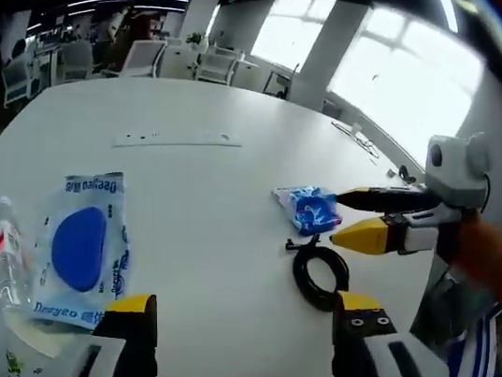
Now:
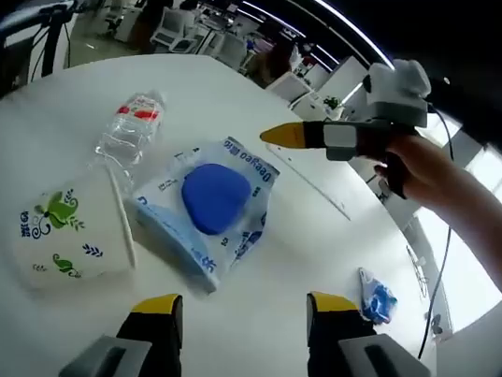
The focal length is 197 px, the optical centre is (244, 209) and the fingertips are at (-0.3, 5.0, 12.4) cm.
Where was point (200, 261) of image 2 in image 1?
[92, 321]
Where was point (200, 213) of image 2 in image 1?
[74, 279]
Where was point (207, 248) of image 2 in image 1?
[93, 304]
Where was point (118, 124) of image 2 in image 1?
out of view
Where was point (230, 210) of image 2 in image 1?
[93, 253]
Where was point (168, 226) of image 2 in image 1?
[61, 312]
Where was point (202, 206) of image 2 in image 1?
[73, 270]
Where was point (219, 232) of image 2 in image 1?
[96, 281]
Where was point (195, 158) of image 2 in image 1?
[50, 229]
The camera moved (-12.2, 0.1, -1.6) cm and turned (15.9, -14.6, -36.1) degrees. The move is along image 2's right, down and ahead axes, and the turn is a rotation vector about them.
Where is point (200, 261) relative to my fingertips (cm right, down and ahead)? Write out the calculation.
In image 1: (92, 321)
Lens distortion: too large to triangulate
Depth by eye ≈ 15.1 cm
Right of the camera ≈ -3.6 cm
Down from the camera ≈ 4.1 cm
Offset = (right, down, depth) - fingertips = (-3.6, 4.1, 15.1) - (-0.3, 5.0, 12.4) = (-3.3, -0.9, 2.7) cm
Between the fingers? no
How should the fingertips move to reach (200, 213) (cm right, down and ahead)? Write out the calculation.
In image 1: (74, 279)
Lens distortion: too large to triangulate
Depth by eye ≈ 19.1 cm
Right of the camera = (x - centre x) · depth / focal length = (200 - 244) · 19.1 / 197 = -4.3 cm
Down from the camera = (y - centre y) · depth / focal length = (213 - 209) · 19.1 / 197 = 0.4 cm
Offset = (right, down, depth) - fingertips = (-4.3, 0.4, 19.1) - (-0.3, 5.0, 12.4) = (-4.0, -4.6, 6.7) cm
Between the fingers? no
